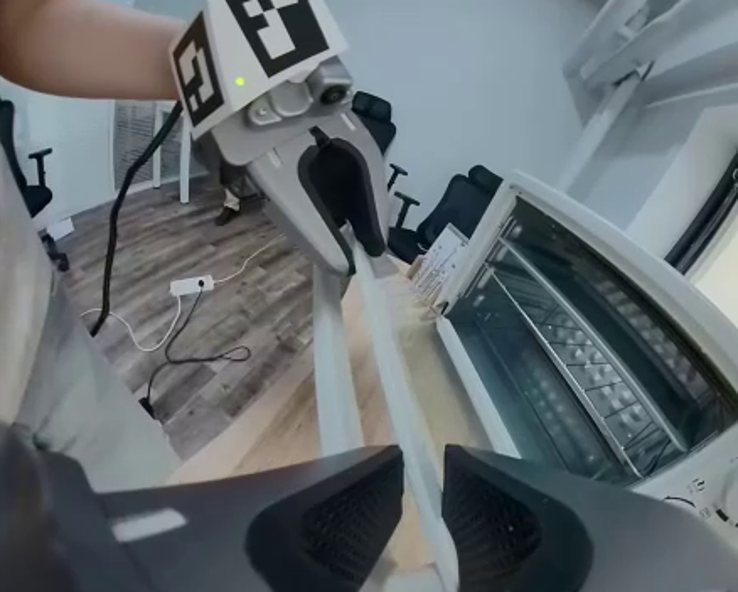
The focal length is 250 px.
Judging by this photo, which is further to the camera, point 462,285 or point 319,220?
point 462,285

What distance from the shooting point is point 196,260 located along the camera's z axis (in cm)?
145.9

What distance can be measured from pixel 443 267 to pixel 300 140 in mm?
344

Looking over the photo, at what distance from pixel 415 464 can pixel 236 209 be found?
2.27m

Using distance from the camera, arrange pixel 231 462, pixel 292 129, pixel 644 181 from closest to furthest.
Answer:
pixel 292 129, pixel 231 462, pixel 644 181

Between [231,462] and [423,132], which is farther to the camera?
[423,132]

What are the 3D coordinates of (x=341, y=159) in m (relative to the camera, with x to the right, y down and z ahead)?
(-0.024, -0.104, 0.187)

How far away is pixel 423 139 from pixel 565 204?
6.560 feet

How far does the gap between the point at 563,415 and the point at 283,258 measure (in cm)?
173.9

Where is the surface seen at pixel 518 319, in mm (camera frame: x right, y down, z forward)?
(288, 43, 435)

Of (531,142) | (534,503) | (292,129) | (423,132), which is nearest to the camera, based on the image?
(534,503)

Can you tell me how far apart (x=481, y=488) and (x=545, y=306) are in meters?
0.47

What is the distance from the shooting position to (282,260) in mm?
1712

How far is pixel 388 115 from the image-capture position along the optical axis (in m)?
1.82

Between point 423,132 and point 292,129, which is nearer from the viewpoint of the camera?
point 292,129

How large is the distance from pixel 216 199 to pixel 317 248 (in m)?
2.47

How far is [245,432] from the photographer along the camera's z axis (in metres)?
0.21

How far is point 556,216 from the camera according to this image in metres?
0.21

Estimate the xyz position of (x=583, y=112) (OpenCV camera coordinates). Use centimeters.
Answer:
(146.7, -142.8, 123.6)

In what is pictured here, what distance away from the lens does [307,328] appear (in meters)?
1.32

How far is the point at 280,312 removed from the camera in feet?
4.42

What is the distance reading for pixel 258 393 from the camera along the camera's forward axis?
0.97m

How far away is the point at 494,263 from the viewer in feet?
1.10
